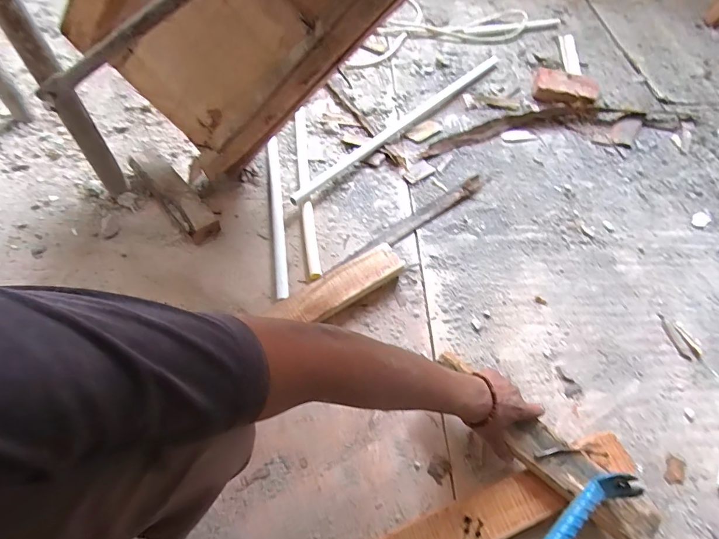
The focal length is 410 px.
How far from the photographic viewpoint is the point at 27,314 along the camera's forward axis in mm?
175

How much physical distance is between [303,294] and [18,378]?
1.720ft

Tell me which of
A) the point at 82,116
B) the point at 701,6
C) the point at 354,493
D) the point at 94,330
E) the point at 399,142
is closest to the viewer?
the point at 94,330

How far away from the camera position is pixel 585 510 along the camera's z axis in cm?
50.3

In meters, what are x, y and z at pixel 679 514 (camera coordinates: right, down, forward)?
(0.455, 0.349, 0.587)

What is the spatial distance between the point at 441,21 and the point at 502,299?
97.7 centimetres

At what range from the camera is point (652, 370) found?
0.707 meters

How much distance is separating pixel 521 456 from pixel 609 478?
0.344ft

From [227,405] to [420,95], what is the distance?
38.68 inches

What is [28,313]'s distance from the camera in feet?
0.577

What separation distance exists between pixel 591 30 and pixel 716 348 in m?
1.088

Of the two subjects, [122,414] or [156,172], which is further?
[156,172]

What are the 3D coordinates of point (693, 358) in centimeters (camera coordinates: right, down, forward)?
(58.6, 15.5, 72.4)

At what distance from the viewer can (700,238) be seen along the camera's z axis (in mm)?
872

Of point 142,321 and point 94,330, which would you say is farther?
point 142,321

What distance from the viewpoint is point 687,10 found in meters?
1.395

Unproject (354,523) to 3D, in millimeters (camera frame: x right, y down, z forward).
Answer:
(-7, 340, 552)

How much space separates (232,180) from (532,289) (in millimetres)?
631

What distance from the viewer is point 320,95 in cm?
102.8

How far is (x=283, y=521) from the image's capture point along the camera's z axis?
54.6cm

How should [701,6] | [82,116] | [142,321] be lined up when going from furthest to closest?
[701,6]
[82,116]
[142,321]

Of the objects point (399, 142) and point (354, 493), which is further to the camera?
point (399, 142)

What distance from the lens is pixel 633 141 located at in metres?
1.028
